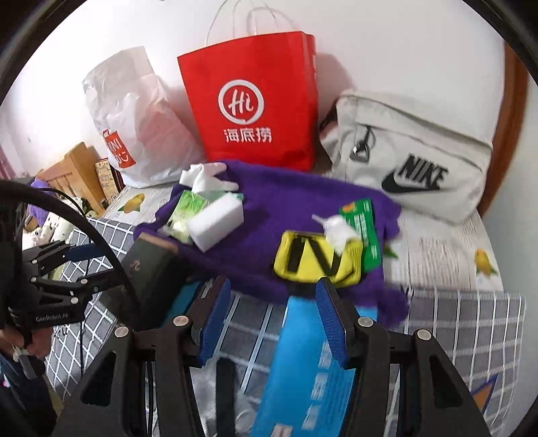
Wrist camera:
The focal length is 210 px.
The sponge, length end to end? 84 mm.
Looking at this photo, what's the depth of the blue soft tissue pack at 307,392? 124 mm.
